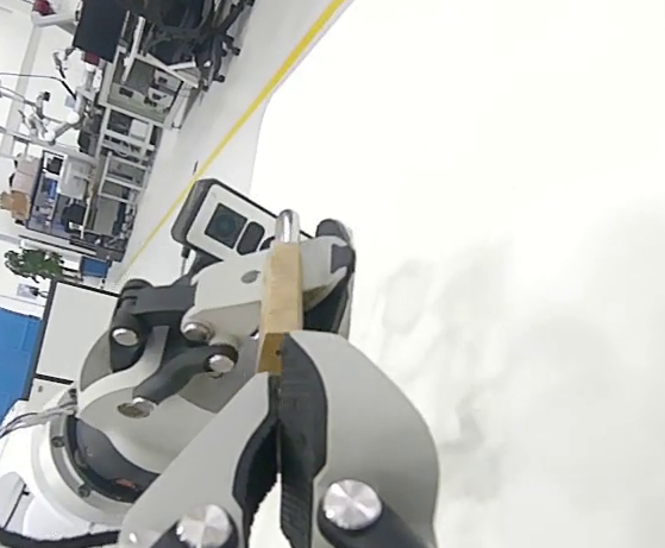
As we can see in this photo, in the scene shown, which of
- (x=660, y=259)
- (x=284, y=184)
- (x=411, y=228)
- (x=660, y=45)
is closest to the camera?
(x=660, y=259)

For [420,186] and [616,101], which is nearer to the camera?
[616,101]

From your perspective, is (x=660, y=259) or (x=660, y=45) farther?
(x=660, y=45)

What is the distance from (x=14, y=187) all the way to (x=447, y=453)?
5.602 m

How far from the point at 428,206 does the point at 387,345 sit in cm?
7.9

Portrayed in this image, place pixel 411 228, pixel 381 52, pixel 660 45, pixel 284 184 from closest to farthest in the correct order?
pixel 660 45, pixel 411 228, pixel 381 52, pixel 284 184

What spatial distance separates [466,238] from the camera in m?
0.297

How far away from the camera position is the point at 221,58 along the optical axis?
176.45 inches

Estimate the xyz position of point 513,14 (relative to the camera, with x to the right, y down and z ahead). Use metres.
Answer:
(0.090, -0.125, 0.313)

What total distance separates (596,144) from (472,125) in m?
0.083

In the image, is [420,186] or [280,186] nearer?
[420,186]

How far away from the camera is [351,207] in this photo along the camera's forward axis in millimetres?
413

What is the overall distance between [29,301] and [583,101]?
21.118 feet

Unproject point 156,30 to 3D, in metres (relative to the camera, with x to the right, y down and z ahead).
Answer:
(-1.247, -1.788, 4.364)

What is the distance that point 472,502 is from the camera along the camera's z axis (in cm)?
24.3

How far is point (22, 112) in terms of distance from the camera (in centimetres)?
553.3

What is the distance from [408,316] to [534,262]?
8.3 cm

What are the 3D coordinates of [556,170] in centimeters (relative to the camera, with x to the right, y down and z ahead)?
(9.4, -4.2, 25.8)

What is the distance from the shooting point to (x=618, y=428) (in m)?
0.198

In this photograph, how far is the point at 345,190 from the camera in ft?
1.397

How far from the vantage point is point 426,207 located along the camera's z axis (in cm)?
33.3

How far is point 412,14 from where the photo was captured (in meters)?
0.405

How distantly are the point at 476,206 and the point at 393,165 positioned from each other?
93 mm
